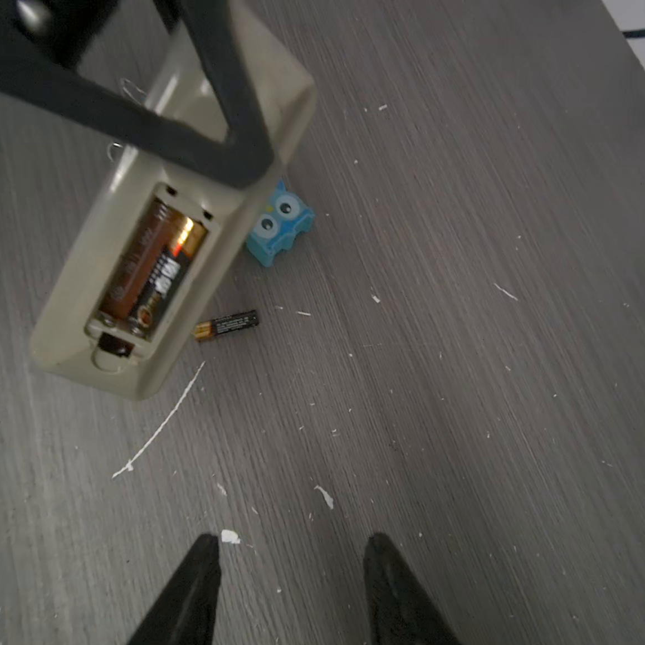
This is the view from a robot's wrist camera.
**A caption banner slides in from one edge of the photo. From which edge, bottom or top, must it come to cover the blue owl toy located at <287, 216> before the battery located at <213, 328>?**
top

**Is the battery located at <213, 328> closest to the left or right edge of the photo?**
left

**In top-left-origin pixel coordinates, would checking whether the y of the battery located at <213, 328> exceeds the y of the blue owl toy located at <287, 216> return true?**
yes

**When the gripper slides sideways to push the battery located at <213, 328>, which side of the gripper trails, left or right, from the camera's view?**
right

